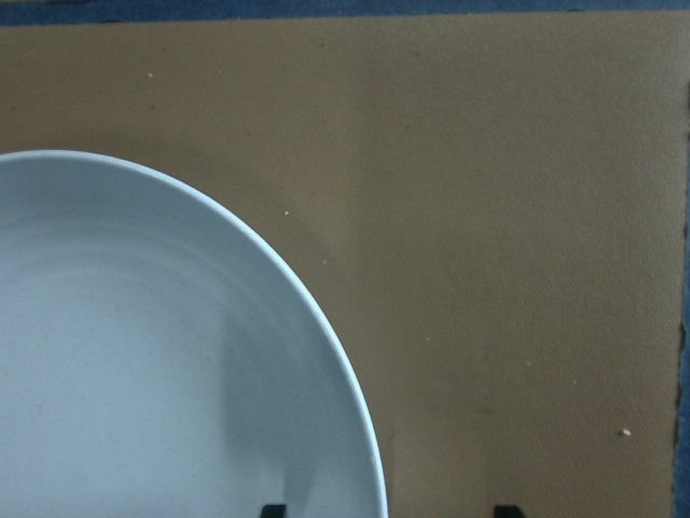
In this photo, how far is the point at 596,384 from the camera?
15.7 cm

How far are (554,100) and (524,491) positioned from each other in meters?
0.126

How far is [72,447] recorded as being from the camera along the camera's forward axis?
176 mm

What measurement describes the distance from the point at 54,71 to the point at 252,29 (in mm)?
80

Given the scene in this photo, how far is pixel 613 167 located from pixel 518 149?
30 mm

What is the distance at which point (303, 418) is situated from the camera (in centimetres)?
16.0

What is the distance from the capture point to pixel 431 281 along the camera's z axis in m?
0.166

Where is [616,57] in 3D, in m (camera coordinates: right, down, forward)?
(0.087, -0.064, 0.160)

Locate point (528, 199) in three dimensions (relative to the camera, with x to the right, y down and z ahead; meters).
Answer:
(0.059, -0.019, 0.162)

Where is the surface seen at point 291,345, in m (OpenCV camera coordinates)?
(-0.017, 0.028, 0.159)

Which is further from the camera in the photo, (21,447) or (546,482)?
(21,447)

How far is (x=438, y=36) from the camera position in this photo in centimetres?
17.0

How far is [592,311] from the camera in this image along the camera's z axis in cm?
15.8

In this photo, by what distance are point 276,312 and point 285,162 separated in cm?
5.4

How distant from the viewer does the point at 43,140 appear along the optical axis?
7.53 inches

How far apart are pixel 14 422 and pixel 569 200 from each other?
0.680 feet

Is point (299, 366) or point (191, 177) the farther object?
point (191, 177)

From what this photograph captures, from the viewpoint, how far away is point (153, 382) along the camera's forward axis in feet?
0.567

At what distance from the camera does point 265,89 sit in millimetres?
178

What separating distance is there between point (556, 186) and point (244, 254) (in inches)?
4.05
